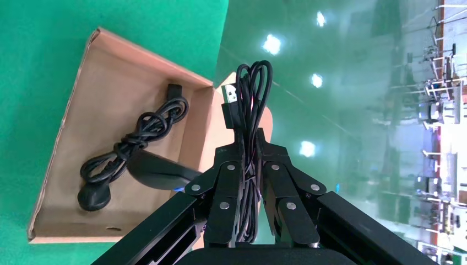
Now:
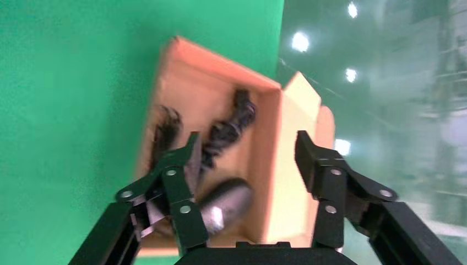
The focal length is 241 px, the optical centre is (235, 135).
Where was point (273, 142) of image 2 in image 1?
[203, 137]
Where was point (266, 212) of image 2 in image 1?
hidden
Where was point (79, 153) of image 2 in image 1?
out of view
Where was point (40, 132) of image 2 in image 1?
out of view
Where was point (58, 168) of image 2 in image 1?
out of view
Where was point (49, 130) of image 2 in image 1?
out of view
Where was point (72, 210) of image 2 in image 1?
out of view
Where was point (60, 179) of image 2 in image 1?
out of view
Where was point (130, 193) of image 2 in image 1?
on the gripper
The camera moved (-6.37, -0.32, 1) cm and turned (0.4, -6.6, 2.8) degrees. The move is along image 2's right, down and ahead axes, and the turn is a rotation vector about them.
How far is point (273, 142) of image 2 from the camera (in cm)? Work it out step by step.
Match in image 1: (203, 137)
Lens distortion: small
Without the rotation = (203, 137) rotated by (-0.4, 6.6, -2.8) degrees = (231, 140)
Disparity in x = 231 - 273 = -42 px
Pixels from centre = 231 - 235 = -4 px
Depth = (focal length * move right - pixels from centre * move ahead) / disparity = (241 * (-6.37) - (-4) * 1) / (-42) = (-1535.17 - (-4)) / (-42) = -1531.17 / (-42) = 36.5 cm
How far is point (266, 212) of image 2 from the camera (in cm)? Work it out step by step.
Match in image 1: hidden, so can't triangulate
Depth by eye ~ 35.2 cm
